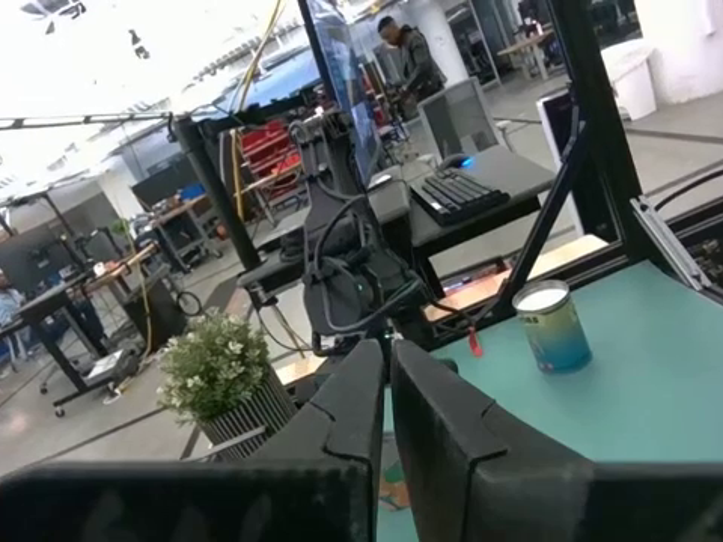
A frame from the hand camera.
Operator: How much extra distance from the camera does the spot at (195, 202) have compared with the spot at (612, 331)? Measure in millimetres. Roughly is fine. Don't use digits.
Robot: Four thousand six hundred seventy-six millimetres.
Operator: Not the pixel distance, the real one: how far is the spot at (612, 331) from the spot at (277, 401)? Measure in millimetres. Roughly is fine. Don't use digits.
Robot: Four hundred sixty-two millimetres.
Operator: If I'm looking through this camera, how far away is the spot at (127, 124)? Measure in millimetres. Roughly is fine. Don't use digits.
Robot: Four thousand nine hundred sixty-two millimetres.
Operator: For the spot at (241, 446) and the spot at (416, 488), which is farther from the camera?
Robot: The spot at (241, 446).
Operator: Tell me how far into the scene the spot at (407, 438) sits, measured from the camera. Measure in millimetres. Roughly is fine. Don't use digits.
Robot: Eighty-seven millimetres.
